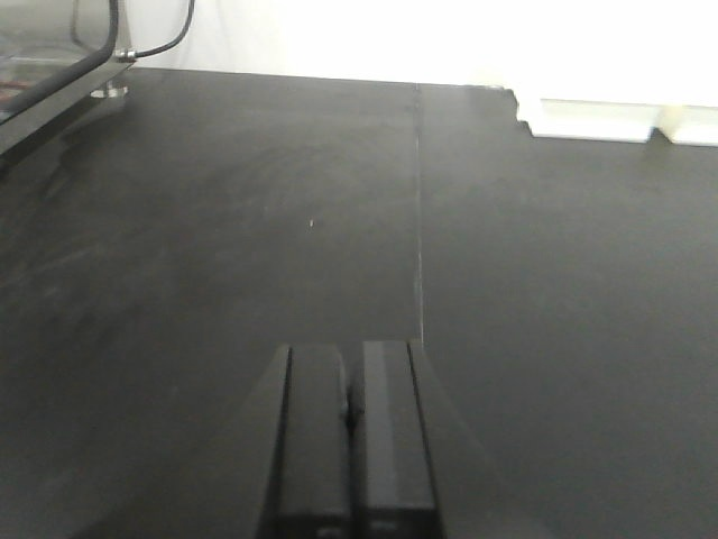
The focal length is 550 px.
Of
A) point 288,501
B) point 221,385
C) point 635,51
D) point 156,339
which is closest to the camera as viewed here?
point 288,501

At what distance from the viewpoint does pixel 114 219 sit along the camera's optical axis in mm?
468

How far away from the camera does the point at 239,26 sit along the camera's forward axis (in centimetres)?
83.4

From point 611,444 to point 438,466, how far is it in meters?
0.260

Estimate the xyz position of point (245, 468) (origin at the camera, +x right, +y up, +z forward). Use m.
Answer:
(-0.014, -0.030, 0.074)

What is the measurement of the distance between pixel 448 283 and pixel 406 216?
0.333 feet

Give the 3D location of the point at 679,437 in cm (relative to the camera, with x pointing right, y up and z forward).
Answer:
(17.6, -10.2, 29.5)

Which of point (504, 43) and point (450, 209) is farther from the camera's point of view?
point (504, 43)

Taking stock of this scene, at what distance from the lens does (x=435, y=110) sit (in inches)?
28.64

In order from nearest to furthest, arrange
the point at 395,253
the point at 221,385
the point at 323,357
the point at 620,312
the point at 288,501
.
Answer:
the point at 288,501 → the point at 323,357 → the point at 221,385 → the point at 620,312 → the point at 395,253

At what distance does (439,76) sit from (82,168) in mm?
527

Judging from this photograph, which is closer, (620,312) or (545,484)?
(545,484)

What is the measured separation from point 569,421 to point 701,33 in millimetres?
710

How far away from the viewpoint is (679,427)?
302mm

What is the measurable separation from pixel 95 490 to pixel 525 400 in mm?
225

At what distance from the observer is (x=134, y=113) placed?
0.689 metres

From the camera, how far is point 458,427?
0.085 metres

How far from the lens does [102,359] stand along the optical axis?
1.082 feet

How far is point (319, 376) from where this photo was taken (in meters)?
0.099

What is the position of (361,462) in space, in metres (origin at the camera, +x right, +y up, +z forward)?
(0.002, -0.031, 0.079)

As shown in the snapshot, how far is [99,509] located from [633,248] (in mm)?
416

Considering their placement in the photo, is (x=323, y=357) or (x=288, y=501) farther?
(x=323, y=357)

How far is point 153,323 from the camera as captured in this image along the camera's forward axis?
1.174 feet
